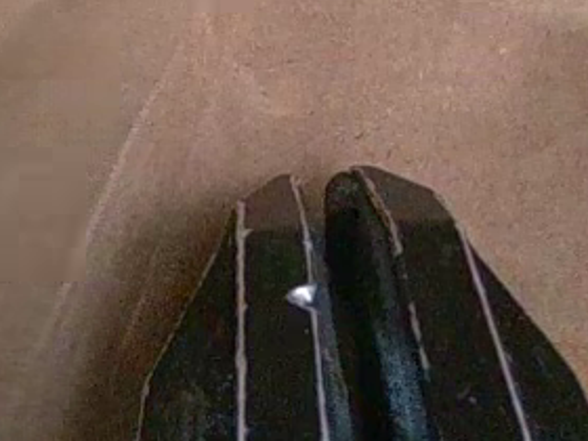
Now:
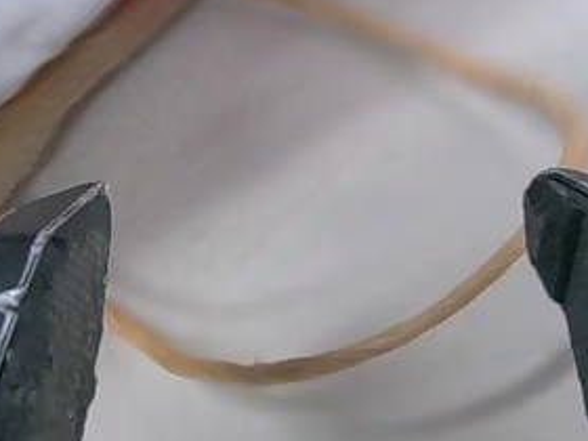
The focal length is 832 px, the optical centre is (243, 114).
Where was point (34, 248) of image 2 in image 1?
on the gripper
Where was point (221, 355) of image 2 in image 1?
out of view
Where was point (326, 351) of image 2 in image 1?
out of view
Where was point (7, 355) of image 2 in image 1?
on the gripper
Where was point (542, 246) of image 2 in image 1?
on the gripper
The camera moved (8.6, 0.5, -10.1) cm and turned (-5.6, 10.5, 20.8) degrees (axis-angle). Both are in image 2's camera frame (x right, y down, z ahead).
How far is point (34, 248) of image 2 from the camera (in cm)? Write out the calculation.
In image 1: it moves with the camera, so can't triangulate
Depth ≈ 7.5 cm
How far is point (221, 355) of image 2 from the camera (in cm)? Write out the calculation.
In image 1: out of view, so can't triangulate
Depth ≈ 13.2 cm
